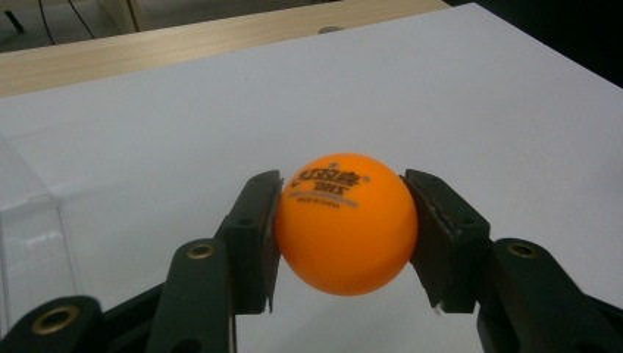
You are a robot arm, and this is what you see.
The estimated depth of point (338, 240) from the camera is 69 mm.
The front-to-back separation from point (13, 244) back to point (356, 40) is 191 mm.
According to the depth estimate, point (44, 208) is 193 mm from the camera.
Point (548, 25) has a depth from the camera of 679 mm.
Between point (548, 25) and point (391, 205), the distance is 849 mm.
